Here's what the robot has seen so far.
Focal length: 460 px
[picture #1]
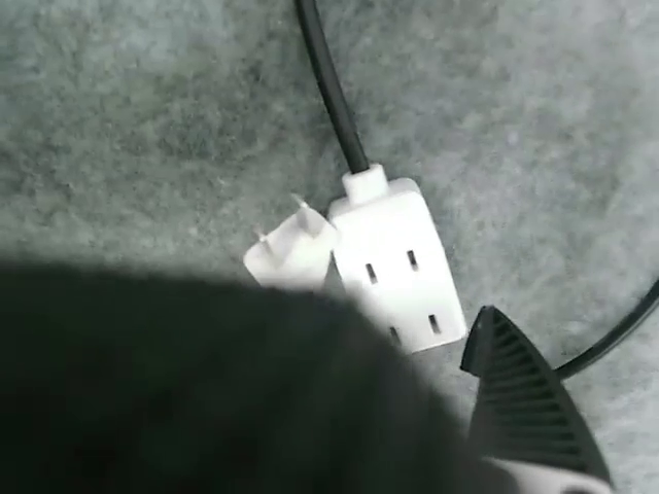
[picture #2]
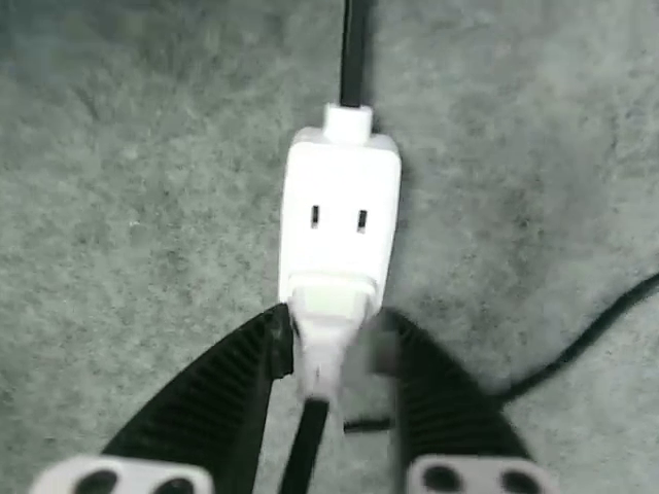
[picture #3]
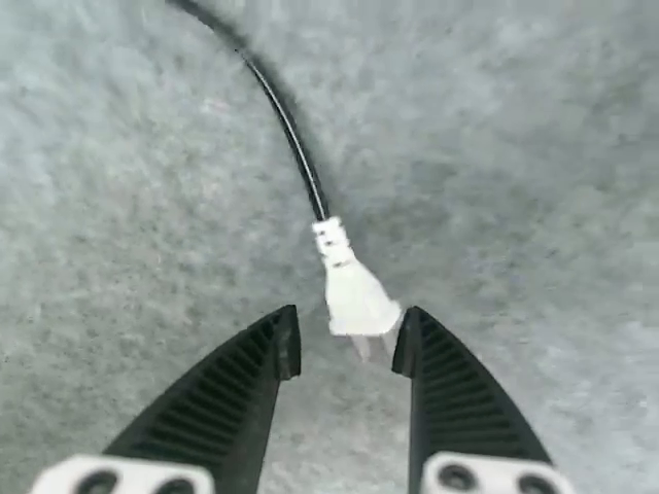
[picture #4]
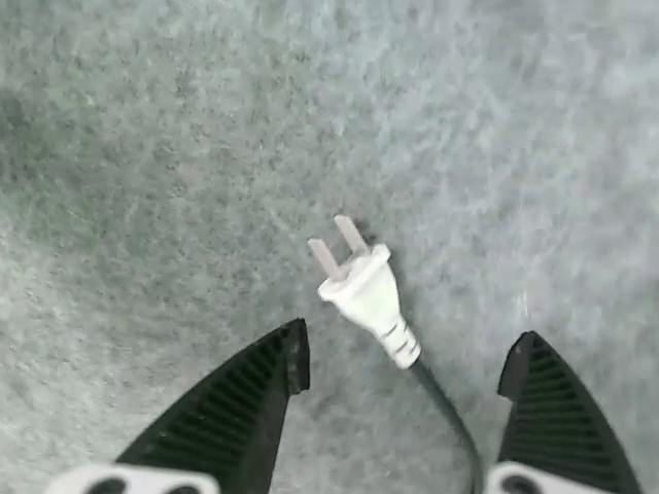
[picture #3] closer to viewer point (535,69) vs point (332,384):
point (535,69)
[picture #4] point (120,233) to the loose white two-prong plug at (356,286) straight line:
9.0 centimetres
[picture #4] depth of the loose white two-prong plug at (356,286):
15.1 centimetres
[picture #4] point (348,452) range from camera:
19.3 centimetres
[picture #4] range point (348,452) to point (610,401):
10.1 centimetres
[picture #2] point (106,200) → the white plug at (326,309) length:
7.3 centimetres
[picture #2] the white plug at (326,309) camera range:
12.4 centimetres
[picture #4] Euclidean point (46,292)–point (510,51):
19.0 centimetres
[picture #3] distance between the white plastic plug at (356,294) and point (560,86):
8.9 centimetres
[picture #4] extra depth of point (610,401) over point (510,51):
3.5 centimetres
